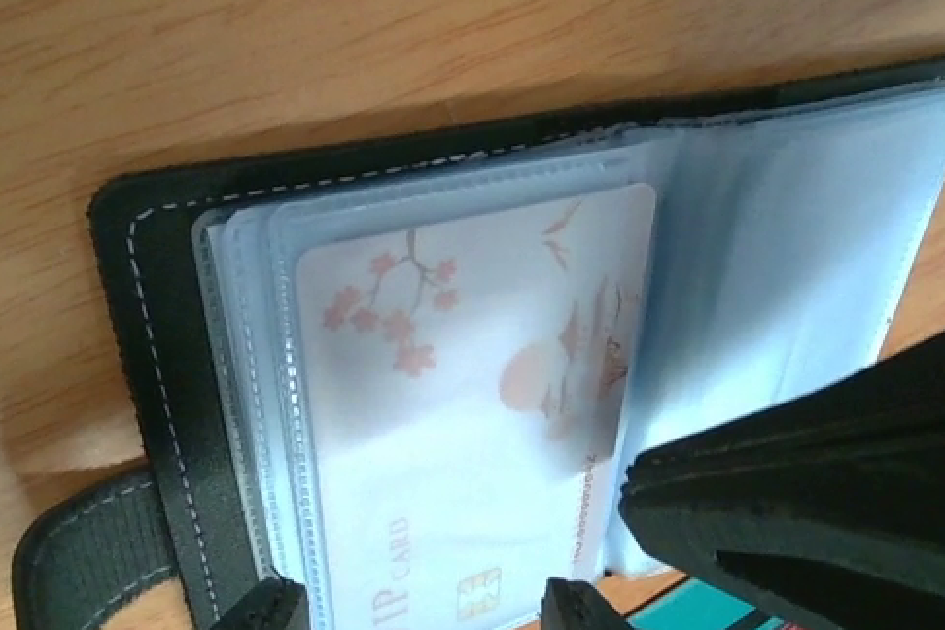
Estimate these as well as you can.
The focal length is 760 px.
Can the camera see the white blossom card right now?
yes

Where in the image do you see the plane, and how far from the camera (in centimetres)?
No plane in view, so I can't say.

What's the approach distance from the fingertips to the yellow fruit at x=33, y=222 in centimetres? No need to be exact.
I don't see a yellow fruit.

